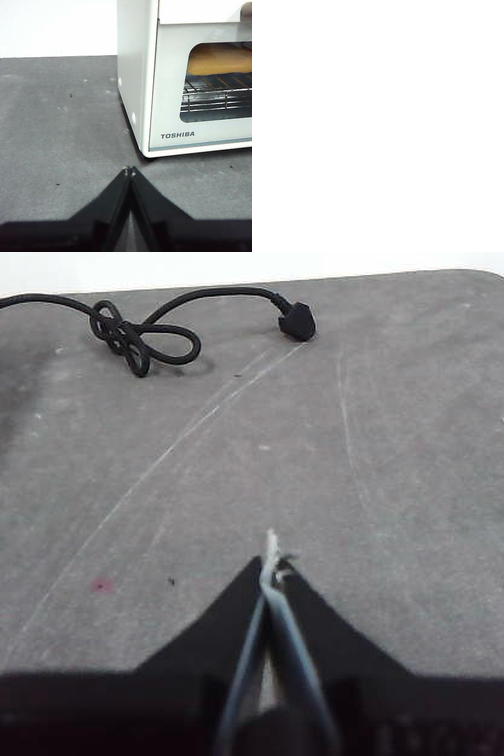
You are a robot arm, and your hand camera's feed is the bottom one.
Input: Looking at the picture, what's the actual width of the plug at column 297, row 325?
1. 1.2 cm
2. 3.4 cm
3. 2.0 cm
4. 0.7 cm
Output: 2. 3.4 cm
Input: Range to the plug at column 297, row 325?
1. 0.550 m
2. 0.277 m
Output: 1. 0.550 m
